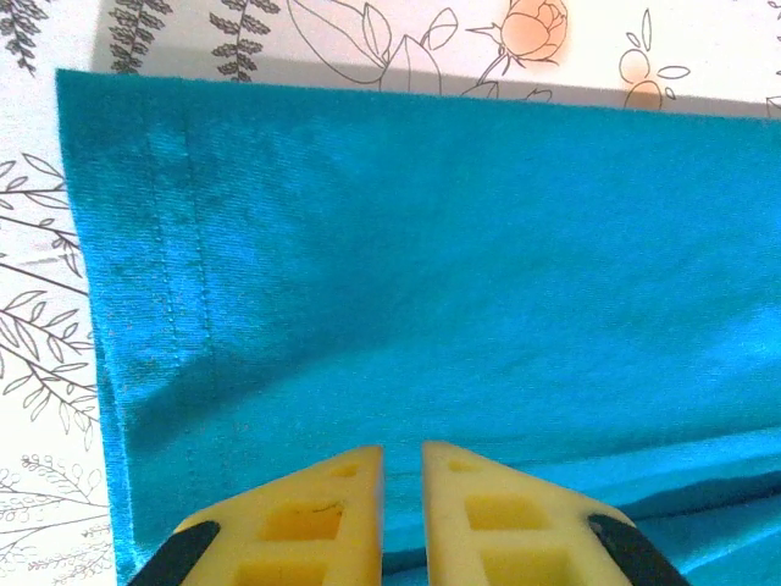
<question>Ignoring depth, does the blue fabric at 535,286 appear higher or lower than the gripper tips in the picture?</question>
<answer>Higher</answer>
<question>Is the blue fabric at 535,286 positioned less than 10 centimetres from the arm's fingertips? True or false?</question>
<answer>True</answer>
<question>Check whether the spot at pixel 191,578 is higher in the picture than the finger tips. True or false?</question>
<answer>False</answer>
